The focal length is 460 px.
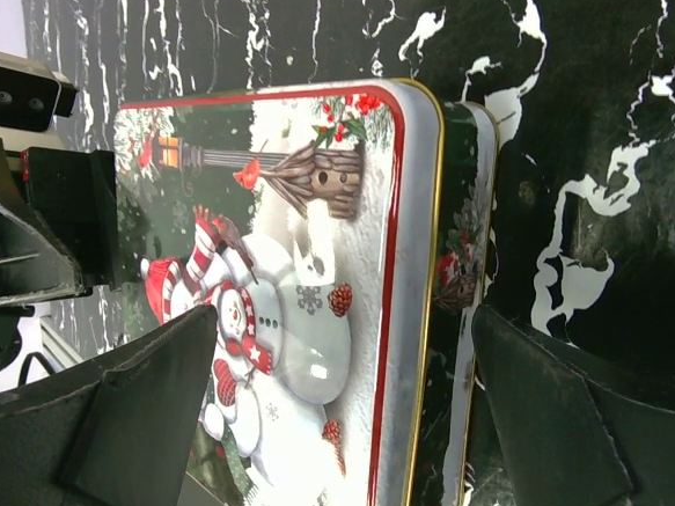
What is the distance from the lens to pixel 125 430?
9.0 cm

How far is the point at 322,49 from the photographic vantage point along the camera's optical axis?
8.36 inches

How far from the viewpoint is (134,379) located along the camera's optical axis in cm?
9.4

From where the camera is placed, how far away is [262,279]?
0.517ft

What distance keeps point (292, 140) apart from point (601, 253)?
0.100 m

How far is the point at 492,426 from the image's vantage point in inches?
6.56

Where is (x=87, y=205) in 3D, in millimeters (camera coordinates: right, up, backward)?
(-170, 32, -310)

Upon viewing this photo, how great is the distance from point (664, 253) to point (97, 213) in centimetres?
32.1

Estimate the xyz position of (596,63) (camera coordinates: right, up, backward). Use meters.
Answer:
(0.076, 0.056, -0.131)

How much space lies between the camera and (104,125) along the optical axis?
428 mm

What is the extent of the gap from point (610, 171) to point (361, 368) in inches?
3.69

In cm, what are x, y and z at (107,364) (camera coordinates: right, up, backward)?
(-4.9, -2.4, -9.6)

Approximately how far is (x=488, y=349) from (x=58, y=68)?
57.4 cm

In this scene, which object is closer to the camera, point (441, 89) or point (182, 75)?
point (441, 89)

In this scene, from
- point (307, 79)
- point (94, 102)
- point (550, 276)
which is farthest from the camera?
point (94, 102)

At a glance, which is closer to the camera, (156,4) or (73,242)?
(73,242)

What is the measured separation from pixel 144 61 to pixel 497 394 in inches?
13.91

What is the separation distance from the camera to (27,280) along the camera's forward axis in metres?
0.248

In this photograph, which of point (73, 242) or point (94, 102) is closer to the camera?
point (73, 242)

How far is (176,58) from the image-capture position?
0.314 m

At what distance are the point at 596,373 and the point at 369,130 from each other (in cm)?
7.7

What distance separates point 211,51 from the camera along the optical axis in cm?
28.2

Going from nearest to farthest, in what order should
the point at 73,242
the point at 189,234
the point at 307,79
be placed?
the point at 189,234
the point at 307,79
the point at 73,242
